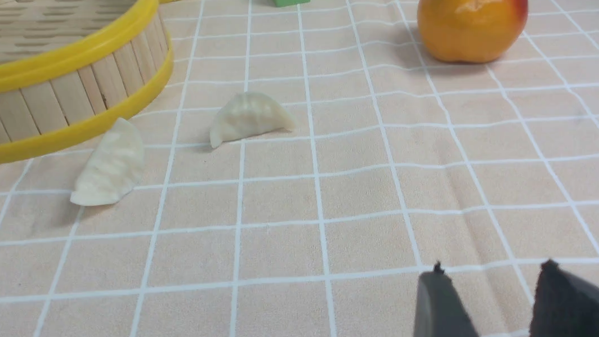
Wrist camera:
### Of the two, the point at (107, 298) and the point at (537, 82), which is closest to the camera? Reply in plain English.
The point at (107, 298) is closest.

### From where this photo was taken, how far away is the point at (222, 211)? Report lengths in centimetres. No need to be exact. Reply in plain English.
I'd estimate 31 cm.

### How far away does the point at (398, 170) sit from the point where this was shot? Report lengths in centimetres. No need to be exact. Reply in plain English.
Depth: 33 cm.

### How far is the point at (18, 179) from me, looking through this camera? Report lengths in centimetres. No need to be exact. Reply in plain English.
Estimated at 33 cm.

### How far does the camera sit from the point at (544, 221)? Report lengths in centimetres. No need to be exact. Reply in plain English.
Roughly 29 cm.

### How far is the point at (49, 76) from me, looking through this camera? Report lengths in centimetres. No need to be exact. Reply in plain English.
I'd say 33 cm.

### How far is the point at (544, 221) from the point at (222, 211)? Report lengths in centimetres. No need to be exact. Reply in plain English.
That's roughly 18 cm.

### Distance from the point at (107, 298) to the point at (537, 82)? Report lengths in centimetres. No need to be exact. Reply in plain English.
Just about 34 cm.

